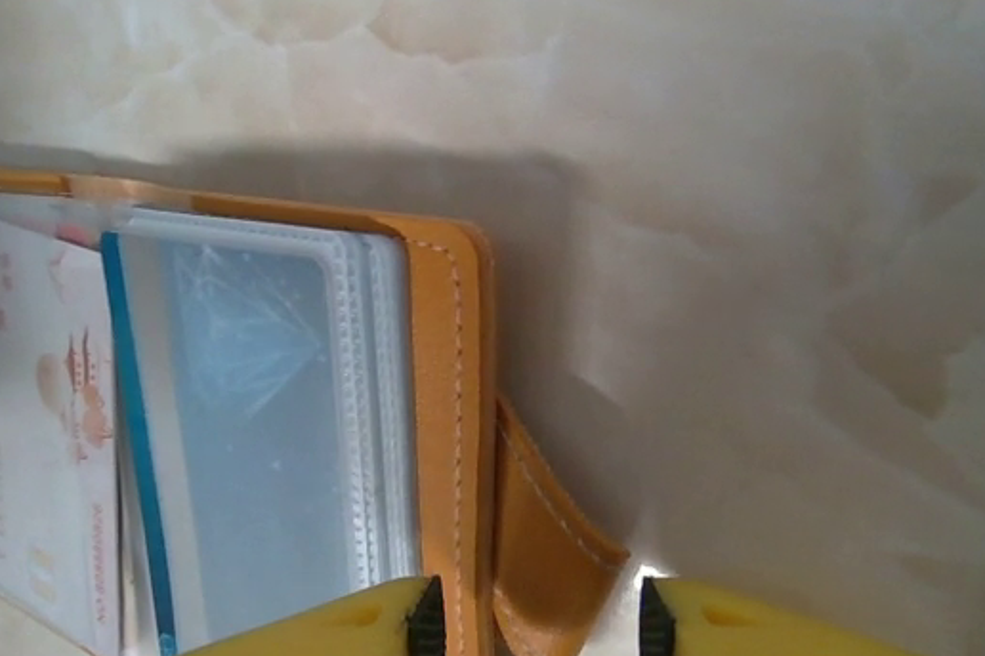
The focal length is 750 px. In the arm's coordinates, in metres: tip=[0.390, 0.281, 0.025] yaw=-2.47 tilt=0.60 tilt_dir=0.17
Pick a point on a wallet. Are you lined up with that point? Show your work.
Wallet: pixel (523, 565)
Where the gripper would land if lowered straight down: (564, 594)
Error right in the picture: about -0.006 m
Error up in the picture: about 0.004 m
Picture right, in the arm's axes = (cos(yaw), sin(yaw)) = (cos(-2.47), sin(-2.47)) = (-0.783, -0.622)
Picture up, in the arm's axes = (-sin(yaw), cos(yaw)) = (0.622, -0.783)
Move = error right * picture right + error up * picture up = -0.006 * (-0.783, -0.622) + 0.004 * (0.622, -0.783) = (0.007, 0.001) m
Target = tip + move = (0.390, 0.281) + (0.007, 0.001) = (0.397, 0.282) m
Distance to move = sqrt(0.007^2 + 0.001^2) = 0.007 m
Lined up (within 0.02 m)? 0.007 < 0.02, so yes
